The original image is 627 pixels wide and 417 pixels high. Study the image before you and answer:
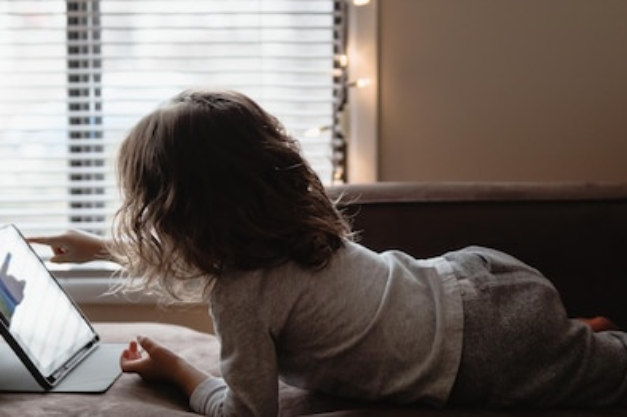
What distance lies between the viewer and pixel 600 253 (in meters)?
1.77

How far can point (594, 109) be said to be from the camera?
2323 mm

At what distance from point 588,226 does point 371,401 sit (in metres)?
0.62

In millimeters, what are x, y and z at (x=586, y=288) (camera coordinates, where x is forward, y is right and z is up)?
(1769, 537, -158)

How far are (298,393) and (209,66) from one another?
3.89ft

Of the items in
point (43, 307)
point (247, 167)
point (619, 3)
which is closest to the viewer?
point (247, 167)

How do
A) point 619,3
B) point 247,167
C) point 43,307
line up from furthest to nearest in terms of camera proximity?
point 619,3, point 43,307, point 247,167

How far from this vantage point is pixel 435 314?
1.45 meters

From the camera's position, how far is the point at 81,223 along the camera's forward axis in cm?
252

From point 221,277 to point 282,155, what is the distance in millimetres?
205

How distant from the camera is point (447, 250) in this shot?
5.93ft

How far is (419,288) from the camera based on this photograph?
1.48 m

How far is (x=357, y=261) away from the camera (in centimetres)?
145

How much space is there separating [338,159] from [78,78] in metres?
0.74

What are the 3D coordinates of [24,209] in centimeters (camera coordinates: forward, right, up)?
(252, -78, 0)

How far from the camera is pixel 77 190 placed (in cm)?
256

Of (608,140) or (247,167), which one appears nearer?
(247,167)

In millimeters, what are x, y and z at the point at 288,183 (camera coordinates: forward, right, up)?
(1396, -37, 37)

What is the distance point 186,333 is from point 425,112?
87 cm

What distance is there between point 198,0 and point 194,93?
1.09 m

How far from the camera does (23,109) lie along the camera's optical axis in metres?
2.50

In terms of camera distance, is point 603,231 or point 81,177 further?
point 81,177
